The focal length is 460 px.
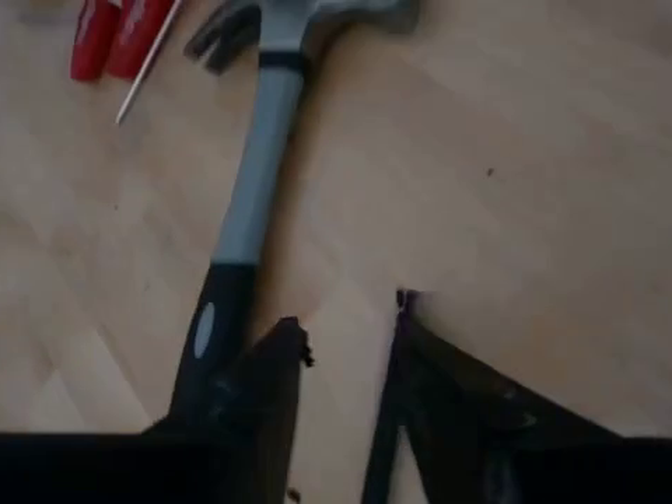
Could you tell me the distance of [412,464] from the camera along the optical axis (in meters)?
0.172

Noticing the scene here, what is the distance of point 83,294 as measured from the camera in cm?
26.2

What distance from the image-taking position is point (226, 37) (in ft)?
0.712

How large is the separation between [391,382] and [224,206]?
11.5cm

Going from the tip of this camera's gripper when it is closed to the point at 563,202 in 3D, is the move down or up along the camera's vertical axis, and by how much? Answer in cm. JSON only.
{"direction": "up", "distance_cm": 3.6}

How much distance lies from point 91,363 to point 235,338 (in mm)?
115

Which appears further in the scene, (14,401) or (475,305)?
(14,401)

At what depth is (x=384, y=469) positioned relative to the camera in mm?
174

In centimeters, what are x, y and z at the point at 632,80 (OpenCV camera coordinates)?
(9.7, -5.6, 15.6)

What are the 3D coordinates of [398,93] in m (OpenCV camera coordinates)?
(0.025, -0.066, 0.191)

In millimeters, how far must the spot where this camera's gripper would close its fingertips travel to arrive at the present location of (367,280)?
79

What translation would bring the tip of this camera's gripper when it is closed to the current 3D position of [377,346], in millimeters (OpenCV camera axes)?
(14, 19, 73)

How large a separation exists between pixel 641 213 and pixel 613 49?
5.7cm

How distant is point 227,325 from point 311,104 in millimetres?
107

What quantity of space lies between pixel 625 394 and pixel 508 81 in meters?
0.113

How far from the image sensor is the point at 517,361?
161mm

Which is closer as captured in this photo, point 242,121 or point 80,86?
point 242,121

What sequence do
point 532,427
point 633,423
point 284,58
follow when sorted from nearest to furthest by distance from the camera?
point 532,427
point 633,423
point 284,58

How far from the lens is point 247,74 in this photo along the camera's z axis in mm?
227

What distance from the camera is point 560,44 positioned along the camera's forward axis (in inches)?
6.57

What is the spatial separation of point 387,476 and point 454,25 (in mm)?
177

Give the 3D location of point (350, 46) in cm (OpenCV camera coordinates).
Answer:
(0.6, -9.1, 20.3)

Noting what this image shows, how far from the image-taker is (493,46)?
177mm

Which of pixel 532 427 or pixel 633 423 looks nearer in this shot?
pixel 532 427

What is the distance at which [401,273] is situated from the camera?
182 mm

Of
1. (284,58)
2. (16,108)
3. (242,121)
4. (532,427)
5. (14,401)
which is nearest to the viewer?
(532,427)

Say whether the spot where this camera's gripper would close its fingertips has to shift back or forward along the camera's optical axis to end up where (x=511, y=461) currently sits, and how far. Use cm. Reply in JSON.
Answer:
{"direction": "back", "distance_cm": 5.4}
